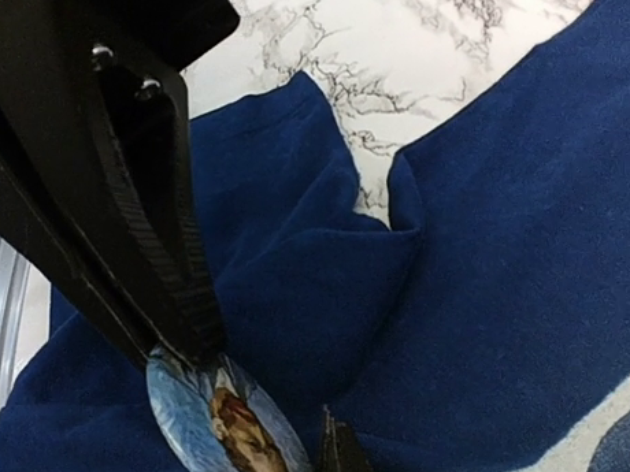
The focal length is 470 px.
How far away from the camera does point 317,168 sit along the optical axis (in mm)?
199

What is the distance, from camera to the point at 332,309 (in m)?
0.15

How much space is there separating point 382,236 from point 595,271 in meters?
0.07

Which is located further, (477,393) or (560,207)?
(560,207)

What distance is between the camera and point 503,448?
0.386ft

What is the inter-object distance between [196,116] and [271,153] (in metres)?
0.08

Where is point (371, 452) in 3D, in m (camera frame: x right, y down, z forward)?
(0.017, 0.062, 0.126)

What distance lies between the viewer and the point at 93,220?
0.07 m

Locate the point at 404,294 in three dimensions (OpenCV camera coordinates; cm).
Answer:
(3.0, 2.0, 15.5)

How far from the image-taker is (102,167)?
7.3 centimetres

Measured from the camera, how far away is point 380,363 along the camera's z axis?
14.4 cm

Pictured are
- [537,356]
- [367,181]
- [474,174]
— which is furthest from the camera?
[367,181]

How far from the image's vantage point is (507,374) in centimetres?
12.9

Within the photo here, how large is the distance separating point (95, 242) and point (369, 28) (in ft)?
0.77

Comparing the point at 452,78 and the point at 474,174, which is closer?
the point at 474,174

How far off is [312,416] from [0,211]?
0.10 meters

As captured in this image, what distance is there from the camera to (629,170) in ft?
0.49

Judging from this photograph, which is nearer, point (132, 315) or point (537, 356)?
point (132, 315)

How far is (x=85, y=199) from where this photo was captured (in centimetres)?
7.3

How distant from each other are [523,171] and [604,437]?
0.10 m

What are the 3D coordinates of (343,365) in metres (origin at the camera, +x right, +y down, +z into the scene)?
(0.009, 0.040, 0.141)

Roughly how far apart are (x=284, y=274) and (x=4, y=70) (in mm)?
104

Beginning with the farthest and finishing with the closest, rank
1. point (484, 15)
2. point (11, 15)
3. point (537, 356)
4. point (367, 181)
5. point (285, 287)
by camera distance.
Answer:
1. point (484, 15)
2. point (367, 181)
3. point (285, 287)
4. point (537, 356)
5. point (11, 15)
